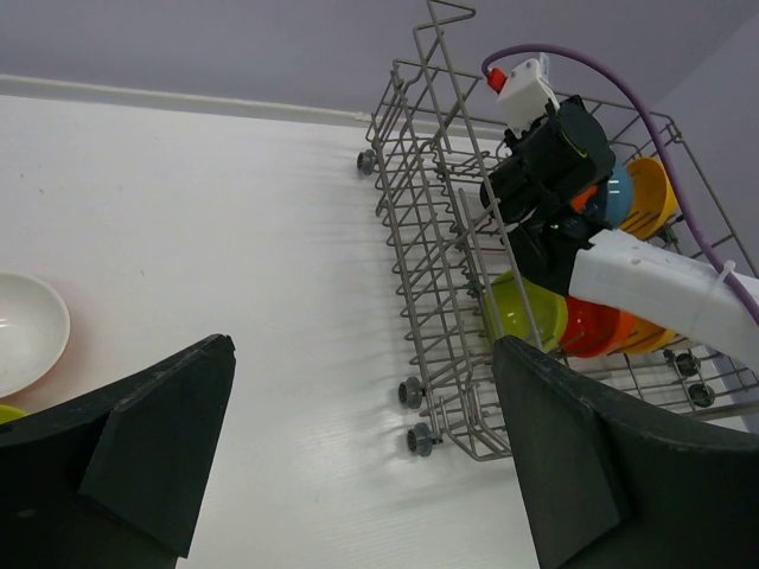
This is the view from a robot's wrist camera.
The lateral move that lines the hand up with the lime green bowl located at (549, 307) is 8 in right.
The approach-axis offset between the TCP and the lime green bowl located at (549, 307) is 9 in.
